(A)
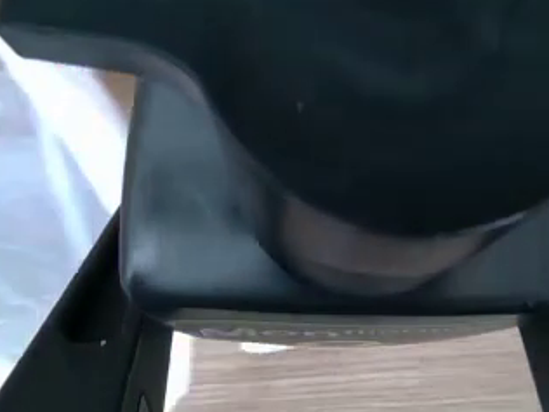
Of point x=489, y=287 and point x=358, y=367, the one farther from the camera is point x=358, y=367.
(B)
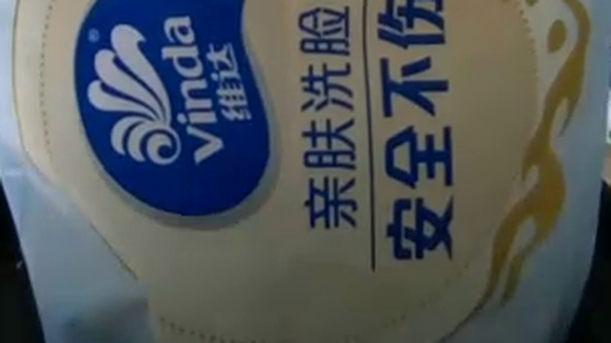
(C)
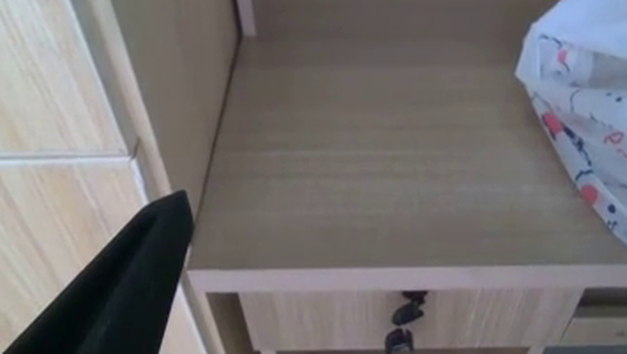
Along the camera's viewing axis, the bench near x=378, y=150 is 525 mm out.
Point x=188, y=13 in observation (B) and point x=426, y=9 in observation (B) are 22 mm apart.
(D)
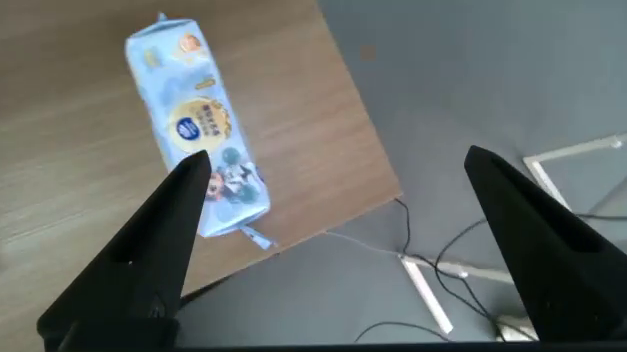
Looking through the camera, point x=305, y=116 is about 447 mm away.
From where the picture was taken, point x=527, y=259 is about 86 mm away.
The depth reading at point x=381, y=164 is 461 mm.
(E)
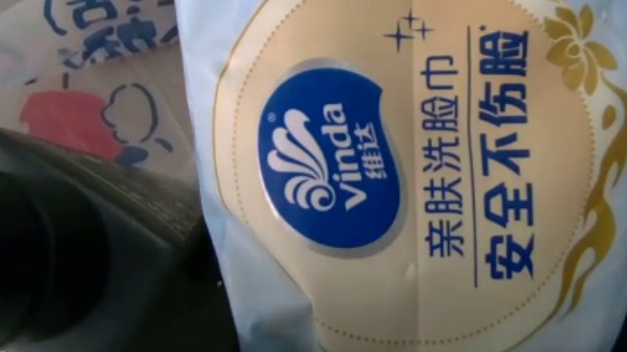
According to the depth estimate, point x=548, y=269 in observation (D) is 78 mm from the camera.
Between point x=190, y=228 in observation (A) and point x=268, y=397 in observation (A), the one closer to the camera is point x=190, y=228 in observation (A).
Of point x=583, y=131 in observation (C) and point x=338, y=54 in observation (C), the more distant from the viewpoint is point x=338, y=54 in observation (C).
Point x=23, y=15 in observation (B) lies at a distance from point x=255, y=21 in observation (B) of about 23 mm.
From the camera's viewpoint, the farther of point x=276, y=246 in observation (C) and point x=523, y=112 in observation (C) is point x=523, y=112 in observation (C).
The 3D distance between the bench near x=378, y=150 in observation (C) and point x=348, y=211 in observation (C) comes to 76 mm.
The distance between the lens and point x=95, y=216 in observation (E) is 96 mm.
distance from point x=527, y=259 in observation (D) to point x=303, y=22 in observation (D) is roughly 459 mm
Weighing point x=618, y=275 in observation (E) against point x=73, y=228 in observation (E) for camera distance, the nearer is point x=618, y=275 in observation (E).
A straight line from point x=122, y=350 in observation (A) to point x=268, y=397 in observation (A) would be 242 mm long.
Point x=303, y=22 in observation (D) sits 469 mm from the camera.
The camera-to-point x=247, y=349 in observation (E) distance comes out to 71 mm.
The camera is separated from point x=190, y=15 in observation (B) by 59 mm.
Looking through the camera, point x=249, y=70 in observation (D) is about 437 mm away.
